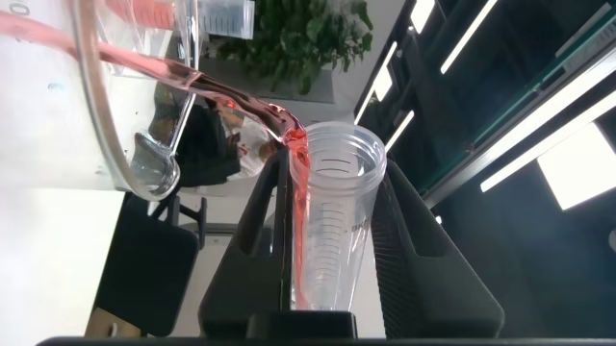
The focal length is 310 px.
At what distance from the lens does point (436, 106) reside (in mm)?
4380

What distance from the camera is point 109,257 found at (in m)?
0.70

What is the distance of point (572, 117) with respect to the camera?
2646 mm

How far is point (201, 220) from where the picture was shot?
1296 millimetres

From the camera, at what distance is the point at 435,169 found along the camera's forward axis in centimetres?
439.9

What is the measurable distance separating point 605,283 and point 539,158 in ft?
3.77

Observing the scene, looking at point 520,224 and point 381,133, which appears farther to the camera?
point 381,133

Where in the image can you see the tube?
(331,221)

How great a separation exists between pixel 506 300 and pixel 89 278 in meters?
4.24

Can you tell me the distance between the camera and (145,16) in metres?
0.25

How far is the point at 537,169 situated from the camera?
316.7 cm

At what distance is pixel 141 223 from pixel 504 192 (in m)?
3.86

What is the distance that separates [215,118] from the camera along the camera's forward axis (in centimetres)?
210.1

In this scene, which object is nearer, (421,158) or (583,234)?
(583,234)

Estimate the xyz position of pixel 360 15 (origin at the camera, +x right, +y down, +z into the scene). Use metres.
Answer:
(0.499, -1.462, 2.822)

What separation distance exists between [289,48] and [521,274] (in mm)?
3319

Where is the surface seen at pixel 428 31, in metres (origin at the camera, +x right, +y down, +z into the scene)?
(1.771, -2.091, 4.454)

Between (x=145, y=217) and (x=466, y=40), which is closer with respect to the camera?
(x=145, y=217)
